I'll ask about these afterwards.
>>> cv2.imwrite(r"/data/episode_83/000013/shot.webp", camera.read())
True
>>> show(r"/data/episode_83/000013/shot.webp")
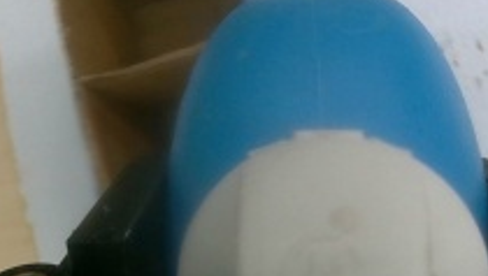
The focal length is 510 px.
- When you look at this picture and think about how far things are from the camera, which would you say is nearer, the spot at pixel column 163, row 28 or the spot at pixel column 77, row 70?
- The spot at pixel column 77, row 70 is closest.
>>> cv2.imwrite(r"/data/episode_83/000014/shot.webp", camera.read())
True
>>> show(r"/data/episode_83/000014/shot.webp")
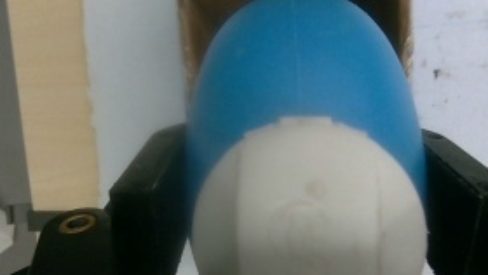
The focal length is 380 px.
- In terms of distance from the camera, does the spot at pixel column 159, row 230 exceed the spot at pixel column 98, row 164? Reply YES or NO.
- NO
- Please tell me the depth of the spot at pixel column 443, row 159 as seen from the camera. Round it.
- The camera is 3 inches from the spot at pixel column 443, row 159.
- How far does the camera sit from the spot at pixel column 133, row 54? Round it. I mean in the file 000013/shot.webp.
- Estimated at 16 inches.
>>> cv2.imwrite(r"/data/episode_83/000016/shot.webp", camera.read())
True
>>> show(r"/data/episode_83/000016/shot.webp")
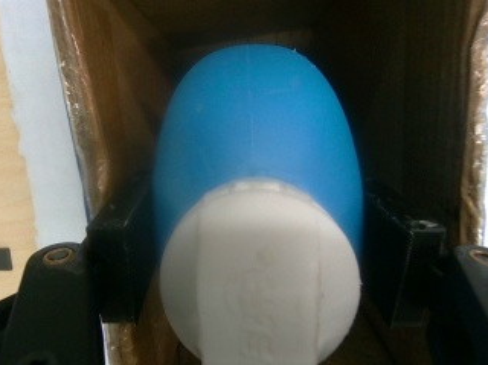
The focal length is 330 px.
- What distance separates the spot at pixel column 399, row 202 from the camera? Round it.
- Looks like 3 inches.
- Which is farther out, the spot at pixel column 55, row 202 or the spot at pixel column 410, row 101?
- The spot at pixel column 55, row 202 is the more distant one.
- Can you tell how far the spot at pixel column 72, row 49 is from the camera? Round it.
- I'd say 3 inches.
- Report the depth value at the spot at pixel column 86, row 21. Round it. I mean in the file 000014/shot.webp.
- Around 14 inches.
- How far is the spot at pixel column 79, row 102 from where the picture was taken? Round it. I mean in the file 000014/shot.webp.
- 14 inches, roughly.
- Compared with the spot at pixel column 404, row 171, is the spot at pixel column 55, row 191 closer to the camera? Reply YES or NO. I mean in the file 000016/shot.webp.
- NO
